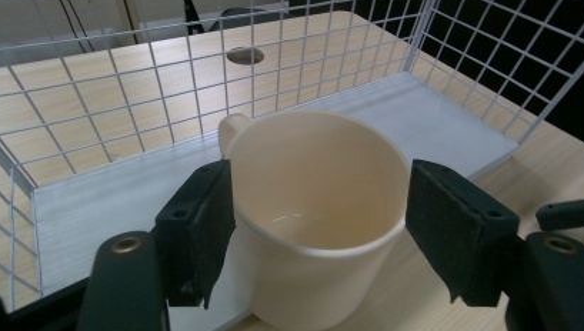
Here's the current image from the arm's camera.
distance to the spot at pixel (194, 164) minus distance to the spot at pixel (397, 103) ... -9 cm.
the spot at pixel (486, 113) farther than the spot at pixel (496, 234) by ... 26 cm.
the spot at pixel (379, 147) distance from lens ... 16 cm.
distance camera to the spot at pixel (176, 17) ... 175 cm.
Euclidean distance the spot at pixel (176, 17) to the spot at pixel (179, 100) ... 171 cm.
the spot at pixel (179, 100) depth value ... 33 cm.
